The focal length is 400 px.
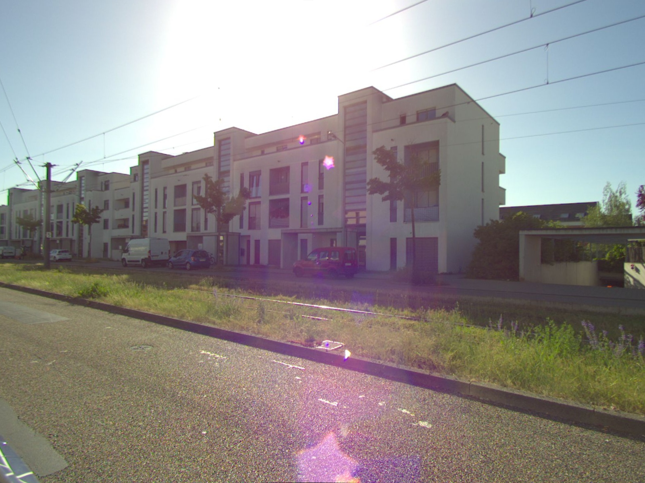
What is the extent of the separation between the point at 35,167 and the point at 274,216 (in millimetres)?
18095

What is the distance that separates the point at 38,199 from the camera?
7007cm

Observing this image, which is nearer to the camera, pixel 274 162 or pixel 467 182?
pixel 467 182

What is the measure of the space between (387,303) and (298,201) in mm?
23427

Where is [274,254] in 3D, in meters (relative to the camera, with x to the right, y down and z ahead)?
(-4.22, 1.07, 35.12)

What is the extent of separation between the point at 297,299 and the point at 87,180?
2343 inches

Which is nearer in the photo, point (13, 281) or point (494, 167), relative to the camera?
point (13, 281)

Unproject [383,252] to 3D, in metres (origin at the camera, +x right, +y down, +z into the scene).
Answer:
(4.31, 0.72, 28.38)

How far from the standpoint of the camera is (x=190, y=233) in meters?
43.1

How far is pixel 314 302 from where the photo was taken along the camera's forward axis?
11.5 metres

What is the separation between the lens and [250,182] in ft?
123

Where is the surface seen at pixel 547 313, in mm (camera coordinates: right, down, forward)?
(5401, 1684, 9823)

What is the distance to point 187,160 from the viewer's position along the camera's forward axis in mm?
46152

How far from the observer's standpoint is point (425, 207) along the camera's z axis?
28.5 meters

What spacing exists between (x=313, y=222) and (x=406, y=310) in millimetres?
22892

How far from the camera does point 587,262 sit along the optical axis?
32.1 m

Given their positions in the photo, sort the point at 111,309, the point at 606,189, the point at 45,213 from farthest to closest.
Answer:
the point at 45,213 → the point at 606,189 → the point at 111,309

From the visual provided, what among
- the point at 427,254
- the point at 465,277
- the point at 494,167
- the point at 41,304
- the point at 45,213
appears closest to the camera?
the point at 41,304

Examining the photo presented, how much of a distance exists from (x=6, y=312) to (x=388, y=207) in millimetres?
22949

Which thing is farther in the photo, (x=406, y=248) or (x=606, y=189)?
(x=606, y=189)

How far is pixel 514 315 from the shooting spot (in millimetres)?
9721

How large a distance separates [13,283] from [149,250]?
19063 mm

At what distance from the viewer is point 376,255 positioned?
28.8 metres
